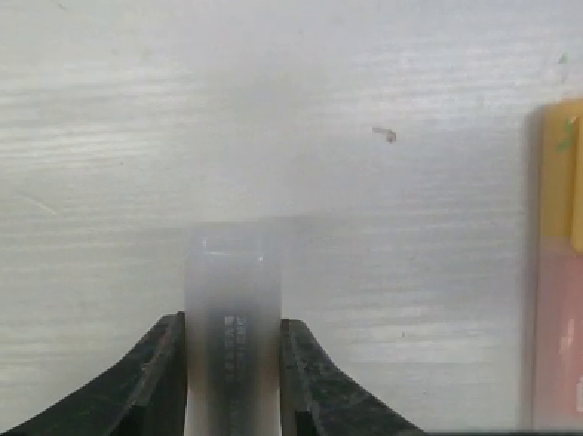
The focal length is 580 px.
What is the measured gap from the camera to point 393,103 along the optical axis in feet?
0.60

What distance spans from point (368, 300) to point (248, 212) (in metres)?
0.05

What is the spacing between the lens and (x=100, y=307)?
184 millimetres

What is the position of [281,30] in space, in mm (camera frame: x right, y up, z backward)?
(-3, 56, -180)

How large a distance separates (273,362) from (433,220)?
7.5cm

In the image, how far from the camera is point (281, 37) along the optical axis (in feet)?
0.59

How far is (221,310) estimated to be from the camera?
0.478ft

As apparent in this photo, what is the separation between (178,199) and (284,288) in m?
0.04

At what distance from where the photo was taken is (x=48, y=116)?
0.18 metres

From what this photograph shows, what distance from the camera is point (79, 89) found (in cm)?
17.8

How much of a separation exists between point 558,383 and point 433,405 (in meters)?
0.04

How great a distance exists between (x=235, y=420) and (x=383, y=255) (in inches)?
2.90

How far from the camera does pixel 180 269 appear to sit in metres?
0.18

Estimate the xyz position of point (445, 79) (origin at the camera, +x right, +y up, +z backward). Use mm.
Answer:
(47, 42, -184)

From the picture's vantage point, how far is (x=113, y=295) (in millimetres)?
184

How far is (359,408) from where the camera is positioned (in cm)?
8.6

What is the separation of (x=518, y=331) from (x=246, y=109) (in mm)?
114

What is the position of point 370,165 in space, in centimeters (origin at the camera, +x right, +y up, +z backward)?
(2.4, 1.6, -18.5)
